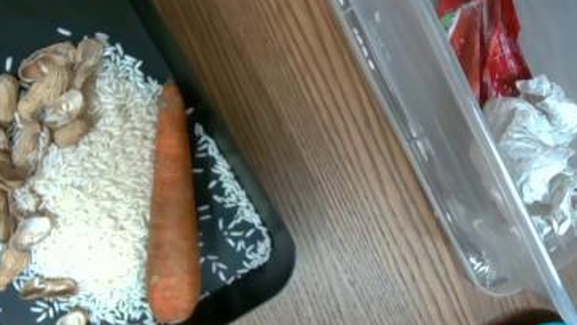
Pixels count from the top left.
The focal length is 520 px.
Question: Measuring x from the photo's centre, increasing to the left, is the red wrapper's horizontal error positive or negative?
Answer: Negative

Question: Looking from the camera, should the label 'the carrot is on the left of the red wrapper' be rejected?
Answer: No

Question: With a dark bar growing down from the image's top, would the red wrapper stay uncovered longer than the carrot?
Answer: No

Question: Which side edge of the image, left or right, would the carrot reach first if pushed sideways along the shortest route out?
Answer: Left

